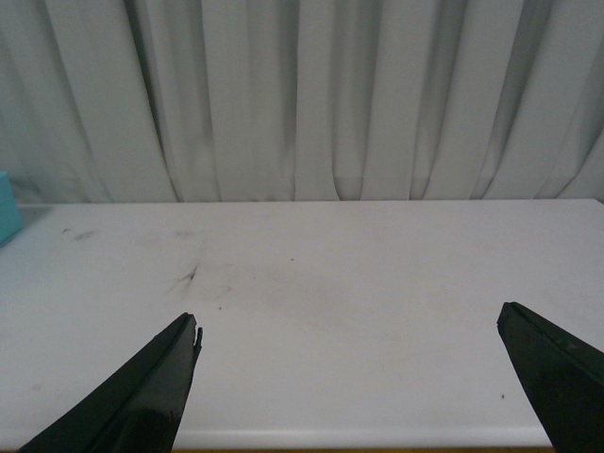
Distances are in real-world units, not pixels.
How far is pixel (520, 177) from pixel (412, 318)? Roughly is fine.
~38 centimeters
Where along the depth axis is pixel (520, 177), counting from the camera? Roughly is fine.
~66 centimeters
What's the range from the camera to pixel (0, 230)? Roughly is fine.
~58 centimeters
